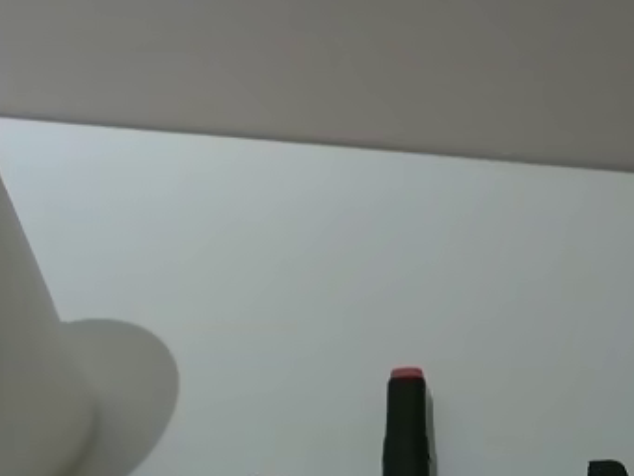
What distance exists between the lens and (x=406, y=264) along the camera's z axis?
1.074ft

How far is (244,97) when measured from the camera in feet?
1.319

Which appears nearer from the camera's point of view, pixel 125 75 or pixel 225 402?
pixel 225 402

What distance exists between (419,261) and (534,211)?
0.063 meters

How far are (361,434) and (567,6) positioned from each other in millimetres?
197

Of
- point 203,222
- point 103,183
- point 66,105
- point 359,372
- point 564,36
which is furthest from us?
point 66,105

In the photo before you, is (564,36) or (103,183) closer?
(564,36)

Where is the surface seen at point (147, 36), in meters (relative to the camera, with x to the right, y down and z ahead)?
(-0.085, -0.103, 0.397)

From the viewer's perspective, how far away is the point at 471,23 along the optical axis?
1.072 ft

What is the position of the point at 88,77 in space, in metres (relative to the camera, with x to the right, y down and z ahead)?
(-0.125, -0.089, 0.431)

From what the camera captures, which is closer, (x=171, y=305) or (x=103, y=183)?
(x=171, y=305)

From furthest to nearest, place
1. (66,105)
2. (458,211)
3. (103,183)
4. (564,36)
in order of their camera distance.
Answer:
(66,105)
(103,183)
(458,211)
(564,36)

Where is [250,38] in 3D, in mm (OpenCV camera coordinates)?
(-32, -98, 375)

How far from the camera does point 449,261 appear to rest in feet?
1.065

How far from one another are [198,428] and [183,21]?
0.680 feet

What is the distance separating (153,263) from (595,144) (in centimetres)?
22.1

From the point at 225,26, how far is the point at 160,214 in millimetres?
99

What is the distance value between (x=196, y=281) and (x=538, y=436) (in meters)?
0.171

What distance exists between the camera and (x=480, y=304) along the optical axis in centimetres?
30.3

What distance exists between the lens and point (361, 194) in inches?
14.54

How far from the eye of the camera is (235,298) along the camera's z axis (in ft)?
1.090

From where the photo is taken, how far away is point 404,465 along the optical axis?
0.232 meters

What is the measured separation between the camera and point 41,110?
1.519 ft
